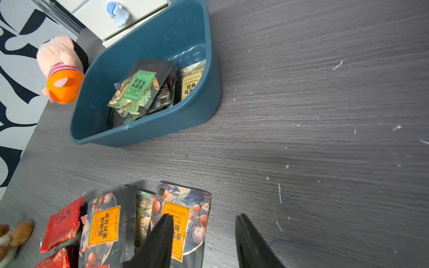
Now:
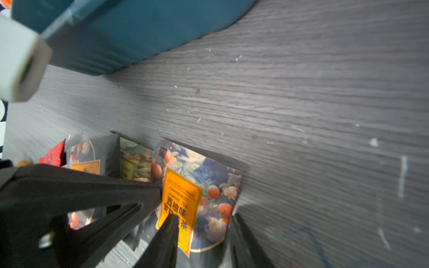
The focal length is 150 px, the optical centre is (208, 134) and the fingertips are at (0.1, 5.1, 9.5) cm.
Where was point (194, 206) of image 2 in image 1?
[185, 220]
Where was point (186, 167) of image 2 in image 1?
[179, 197]
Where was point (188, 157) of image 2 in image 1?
[179, 191]
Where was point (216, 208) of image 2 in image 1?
[198, 219]
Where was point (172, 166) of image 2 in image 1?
[169, 199]
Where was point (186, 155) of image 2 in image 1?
[178, 190]
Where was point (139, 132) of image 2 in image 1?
[147, 184]
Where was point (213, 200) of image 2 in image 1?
[197, 213]
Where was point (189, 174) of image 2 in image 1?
[181, 201]
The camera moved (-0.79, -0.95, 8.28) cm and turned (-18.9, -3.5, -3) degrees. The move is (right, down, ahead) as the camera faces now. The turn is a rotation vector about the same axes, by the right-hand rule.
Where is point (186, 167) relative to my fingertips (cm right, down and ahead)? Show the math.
Match in image 1: (179, 197)
Lens distortion: small, but non-square pixels can throw off triangulation
Depth by eye ≈ 10.7 cm
Right of the camera ≈ -1.6 cm
Down from the camera ≈ 2.1 cm
Offset = (right, down, depth) - fingertips = (-1.6, 2.1, 10.7) - (0.1, 5.1, 9.5) = (-1.7, -3.0, 1.2) cm
Would closing now pinch that exact spot? no
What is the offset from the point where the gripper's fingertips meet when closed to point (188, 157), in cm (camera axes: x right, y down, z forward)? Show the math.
Match in image 1: (179, 191)
Lens distortion: small, but non-square pixels can throw off triangulation
Depth by eye ≈ 10.8 cm
Right of the camera ≈ -1.5 cm
Down from the camera ≈ 1.5 cm
Offset = (right, down, depth) - fingertips = (-1.5, 1.5, 10.8) - (0.1, 5.1, 9.5) = (-1.6, -3.6, 1.3) cm
Would closing now pinch that exact spot? no
